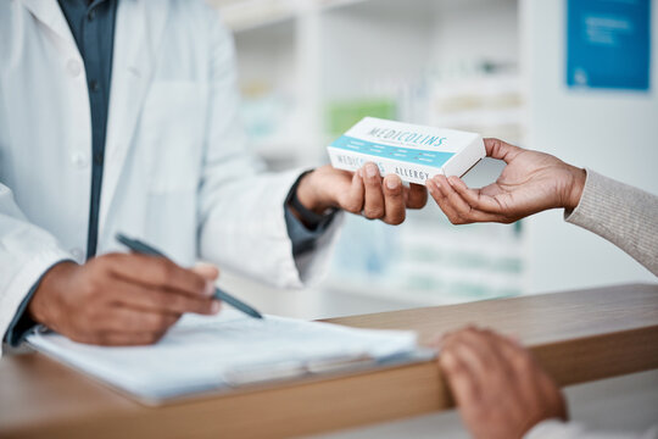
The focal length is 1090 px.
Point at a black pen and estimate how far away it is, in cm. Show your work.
Pixel: (217, 290)
Edges: (117, 233), (262, 317)
Apparent size = sqrt((262 - 117)^2 + (317 - 233)^2) = 168 px
Actual size ≈ 12.5 cm
Depth = focal length * actual size / apparent size = 1090 * 12.5 / 168 = 81.1 cm
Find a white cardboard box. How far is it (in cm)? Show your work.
Pixel: (406, 149)
Edges: (327, 146), (485, 154)
Apparent size = sqrt((485 - 327)^2 + (154 - 146)^2) = 158 px
Actual size ≈ 15.2 cm
Depth = focal length * actual size / apparent size = 1090 * 15.2 / 158 = 104.9 cm
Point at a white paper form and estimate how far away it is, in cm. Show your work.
Pixel: (226, 354)
Edges: (39, 350), (412, 339)
Apparent size = sqrt((412 - 39)^2 + (350 - 339)^2) = 373 px
Actual size ≈ 25.9 cm
Depth = focal length * actual size / apparent size = 1090 * 25.9 / 373 = 75.7 cm
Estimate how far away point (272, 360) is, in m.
0.718
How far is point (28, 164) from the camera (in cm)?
122.3
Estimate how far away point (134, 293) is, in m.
0.778
